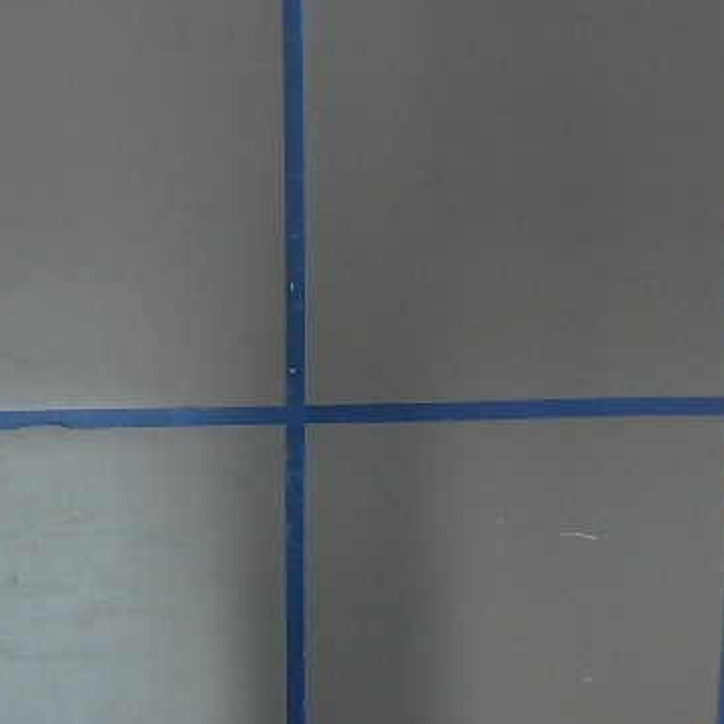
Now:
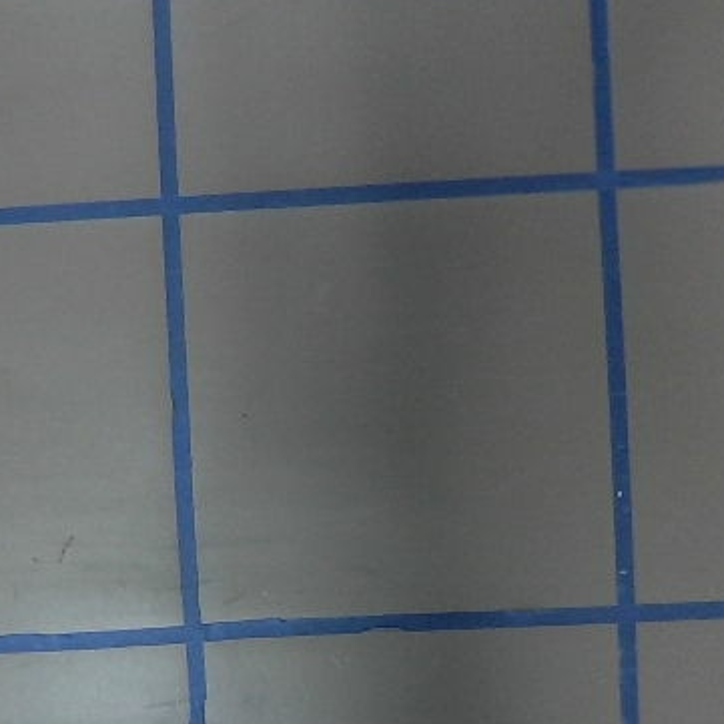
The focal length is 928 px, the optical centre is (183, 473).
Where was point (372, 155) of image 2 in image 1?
out of view
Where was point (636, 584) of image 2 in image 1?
[306, 383]
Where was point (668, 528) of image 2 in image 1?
[342, 325]
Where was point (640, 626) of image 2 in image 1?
[309, 428]
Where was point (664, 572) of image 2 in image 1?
[335, 371]
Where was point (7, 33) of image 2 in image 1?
out of view
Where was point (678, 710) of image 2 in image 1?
[345, 517]
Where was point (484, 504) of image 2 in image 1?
[150, 293]
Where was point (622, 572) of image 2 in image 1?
[292, 370]
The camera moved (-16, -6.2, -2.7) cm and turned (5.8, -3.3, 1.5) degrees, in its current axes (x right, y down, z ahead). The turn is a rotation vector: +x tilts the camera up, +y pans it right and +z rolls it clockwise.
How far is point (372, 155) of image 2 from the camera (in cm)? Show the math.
Match in image 1: out of view, so can't triangulate
Depth ≈ 51.7 cm
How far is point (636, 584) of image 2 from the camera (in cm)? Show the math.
Match in image 1: (306, 383)
Lens distortion: small
Without the rotation = (306, 383) rotated by (-5.8, 3.3, -1.5) degrees = (359, 473)
Parallax in x = 359 − 636 = -277 px
Pixels from centre = 359 − 183 = 176 px
Depth = (focal length × move right − pixels from centre × move ahead) ÷ parallax = (928 × (-16) − 176 × (-2.7)) ÷ (-277) = (-14848 − (-475.2)) ÷ (-277) = -14372.8 ÷ (-277) = 51.9 cm
